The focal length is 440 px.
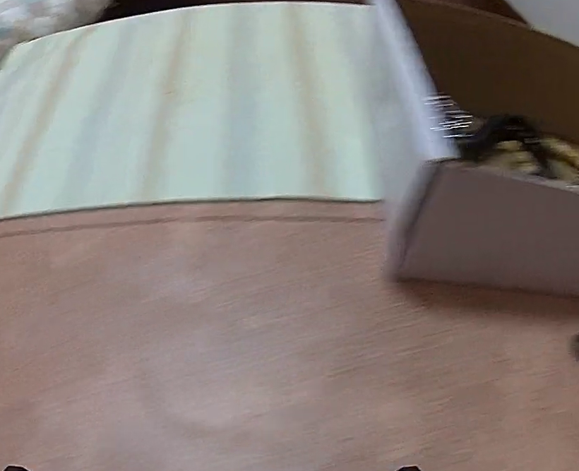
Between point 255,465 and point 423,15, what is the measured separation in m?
0.217

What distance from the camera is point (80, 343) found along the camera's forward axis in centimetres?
15.7

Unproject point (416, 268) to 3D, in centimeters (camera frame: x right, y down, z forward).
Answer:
(5.1, 1.1, 17.0)

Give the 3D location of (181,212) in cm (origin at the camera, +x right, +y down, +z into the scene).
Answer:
(-4.9, -1.1, 19.5)

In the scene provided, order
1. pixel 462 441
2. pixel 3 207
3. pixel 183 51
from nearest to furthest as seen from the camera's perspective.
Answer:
pixel 462 441, pixel 3 207, pixel 183 51

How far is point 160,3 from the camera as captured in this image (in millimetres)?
1250

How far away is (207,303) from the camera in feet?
0.554

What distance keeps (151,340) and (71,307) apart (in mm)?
41

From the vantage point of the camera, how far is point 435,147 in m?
0.123

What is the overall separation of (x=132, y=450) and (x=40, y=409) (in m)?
0.044

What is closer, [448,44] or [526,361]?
[526,361]

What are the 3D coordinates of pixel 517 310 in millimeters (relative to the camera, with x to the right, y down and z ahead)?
(103, 27, 174)

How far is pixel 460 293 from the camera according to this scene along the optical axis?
177 mm

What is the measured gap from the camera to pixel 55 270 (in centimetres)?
17.6

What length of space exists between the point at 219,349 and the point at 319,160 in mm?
107

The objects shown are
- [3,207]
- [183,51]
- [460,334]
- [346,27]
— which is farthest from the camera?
[346,27]

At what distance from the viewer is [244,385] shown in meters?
0.151

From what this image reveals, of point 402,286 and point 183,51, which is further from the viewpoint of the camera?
point 183,51

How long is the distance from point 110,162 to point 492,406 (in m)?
0.213

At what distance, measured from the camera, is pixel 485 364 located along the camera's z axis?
15.9cm

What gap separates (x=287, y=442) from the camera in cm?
13.9

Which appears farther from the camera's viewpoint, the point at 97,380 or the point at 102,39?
the point at 102,39

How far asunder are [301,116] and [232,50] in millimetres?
83
